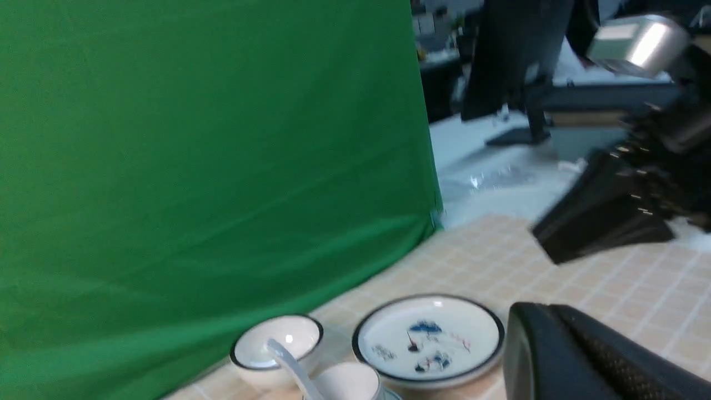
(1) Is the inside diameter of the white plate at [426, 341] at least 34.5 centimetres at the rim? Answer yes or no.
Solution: No.
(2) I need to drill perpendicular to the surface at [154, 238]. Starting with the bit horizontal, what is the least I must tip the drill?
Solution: About 3°.
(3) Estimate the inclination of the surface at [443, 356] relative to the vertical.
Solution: About 89°.
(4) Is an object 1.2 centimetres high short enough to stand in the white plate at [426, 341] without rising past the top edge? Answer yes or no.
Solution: Yes.
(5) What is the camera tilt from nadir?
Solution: About 72°.
